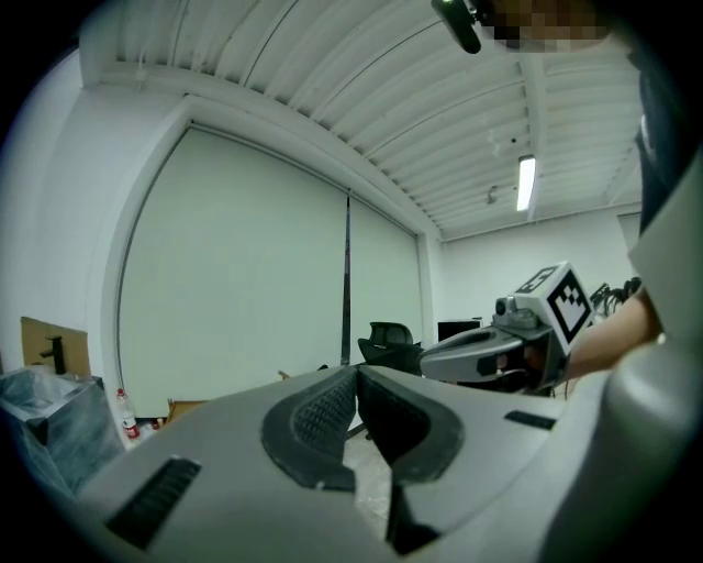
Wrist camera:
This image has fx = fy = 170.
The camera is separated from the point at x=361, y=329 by 173 centimeters.
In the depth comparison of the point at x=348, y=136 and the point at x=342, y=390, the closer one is the point at x=342, y=390.
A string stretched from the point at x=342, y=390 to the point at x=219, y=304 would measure 116 centimeters.
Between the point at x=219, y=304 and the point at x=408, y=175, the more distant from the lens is the point at x=408, y=175.
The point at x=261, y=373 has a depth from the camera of 100 centimeters.
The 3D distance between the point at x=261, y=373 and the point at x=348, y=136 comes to 232 centimeters.
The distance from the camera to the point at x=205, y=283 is 83 centimeters.
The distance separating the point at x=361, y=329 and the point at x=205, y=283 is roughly 144 centimeters.
